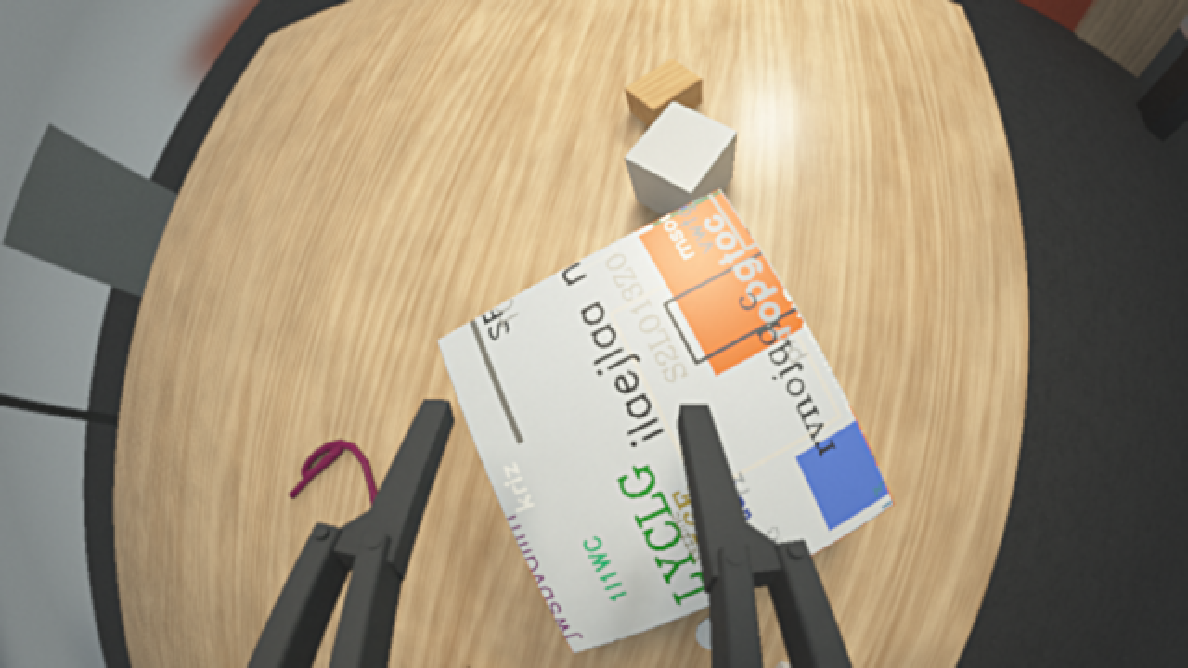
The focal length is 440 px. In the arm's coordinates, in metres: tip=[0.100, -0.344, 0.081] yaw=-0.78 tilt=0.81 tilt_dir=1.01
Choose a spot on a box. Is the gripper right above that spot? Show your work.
Box: pixel (609, 407)
Going straight down, the gripper lands at: (596, 419)
Gap right in the picture: about 0.006 m
Gap up in the picture: about 0.006 m
Picture right, in the arm's axes = (cos(yaw), sin(yaw)) = (cos(-0.78), sin(-0.78)) = (0.711, -0.703)
Picture up, in the arm's axes = (-sin(yaw), cos(yaw)) = (0.703, 0.711)
Move = gap right * picture right + gap up * picture up = 0.006 * (0.711, -0.703) + 0.006 * (0.703, 0.711) = (0.008, 0.000) m
New position = tip + move = (0.100, -0.344) + (0.008, 0.000) = (0.108, -0.344) m
Distance to move = sqrt(0.008^2 + 0.000^2) = 0.008 m
Lined up (within 0.02 m)? 0.008 < 0.02, so yes
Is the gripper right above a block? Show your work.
Block: pixel (680, 160)
Going straight down, the gripper lands at: (596, 419)
Gap right in the picture: about 0.040 m
Gap up in the picture: about 0.131 m
Picture right, in the arm's axes = (cos(yaw), sin(yaw)) = (cos(-0.78), sin(-0.78)) = (0.711, -0.703)
Picture up, in the arm's axes = (-sin(yaw), cos(yaw)) = (0.703, 0.711)
Move = gap right * picture right + gap up * picture up = 0.040 * (0.711, -0.703) + 0.131 * (0.703, 0.711) = (0.121, 0.065) m
New position = tip + move = (0.100, -0.344) + (0.121, 0.065) = (0.221, -0.279) m
Distance to move = sqrt(0.121^2 + 0.065^2) = 0.137 m
Lined up (within 0.02 m)? 0.137 >= 0.02, so no
